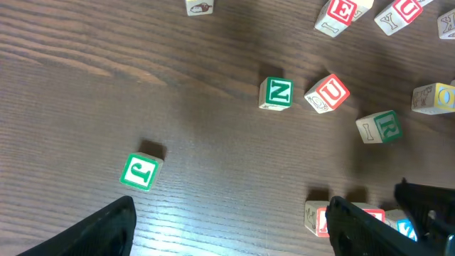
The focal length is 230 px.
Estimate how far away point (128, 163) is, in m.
0.22
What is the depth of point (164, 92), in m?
0.26
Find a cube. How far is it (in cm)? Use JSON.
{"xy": [378, 126], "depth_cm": 25.4}
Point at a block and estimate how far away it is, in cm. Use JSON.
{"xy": [328, 94], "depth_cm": 25.0}
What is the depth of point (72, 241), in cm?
6.2
